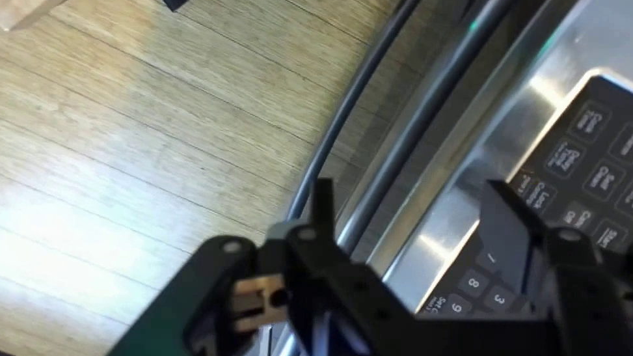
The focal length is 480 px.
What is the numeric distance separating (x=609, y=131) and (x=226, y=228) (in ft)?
3.57

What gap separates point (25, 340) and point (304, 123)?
974 millimetres

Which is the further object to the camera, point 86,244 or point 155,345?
point 86,244

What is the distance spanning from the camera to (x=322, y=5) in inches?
41.98

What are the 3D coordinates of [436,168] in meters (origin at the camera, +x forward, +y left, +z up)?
(0.287, -0.072, 0.006)

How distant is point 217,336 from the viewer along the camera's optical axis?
0.10 metres

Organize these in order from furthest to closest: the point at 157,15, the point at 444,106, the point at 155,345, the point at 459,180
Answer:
the point at 157,15
the point at 444,106
the point at 459,180
the point at 155,345

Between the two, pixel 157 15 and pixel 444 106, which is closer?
pixel 444 106

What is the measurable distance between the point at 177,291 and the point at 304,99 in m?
1.06

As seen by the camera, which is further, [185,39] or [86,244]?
[86,244]

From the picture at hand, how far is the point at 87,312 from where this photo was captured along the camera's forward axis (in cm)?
131.5

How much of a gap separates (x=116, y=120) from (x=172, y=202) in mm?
242

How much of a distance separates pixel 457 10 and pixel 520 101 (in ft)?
1.52

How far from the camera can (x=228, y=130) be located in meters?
1.16

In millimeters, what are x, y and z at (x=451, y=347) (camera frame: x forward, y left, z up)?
(84, -23, -30)

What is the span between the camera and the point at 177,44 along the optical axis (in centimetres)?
107.9

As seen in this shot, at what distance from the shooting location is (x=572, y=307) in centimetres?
9.1

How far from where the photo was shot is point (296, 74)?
1120 millimetres

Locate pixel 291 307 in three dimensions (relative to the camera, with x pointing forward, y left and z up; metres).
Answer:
(0.119, 0.006, -0.032)

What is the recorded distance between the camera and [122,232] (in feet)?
4.07

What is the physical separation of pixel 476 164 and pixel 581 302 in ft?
0.60

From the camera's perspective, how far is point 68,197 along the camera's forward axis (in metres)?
1.20

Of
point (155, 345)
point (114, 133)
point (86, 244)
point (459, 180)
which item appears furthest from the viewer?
point (86, 244)
